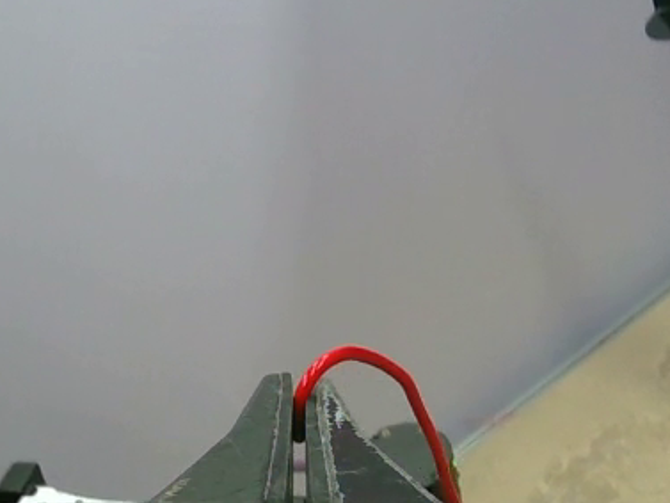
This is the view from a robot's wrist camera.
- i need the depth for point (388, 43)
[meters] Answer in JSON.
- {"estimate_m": 0.771}
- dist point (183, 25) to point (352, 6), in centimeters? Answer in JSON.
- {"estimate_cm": 17.8}
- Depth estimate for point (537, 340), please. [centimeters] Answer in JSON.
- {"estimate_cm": 94.3}
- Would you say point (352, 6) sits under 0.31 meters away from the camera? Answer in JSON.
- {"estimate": false}
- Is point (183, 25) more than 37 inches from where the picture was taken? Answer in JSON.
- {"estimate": false}
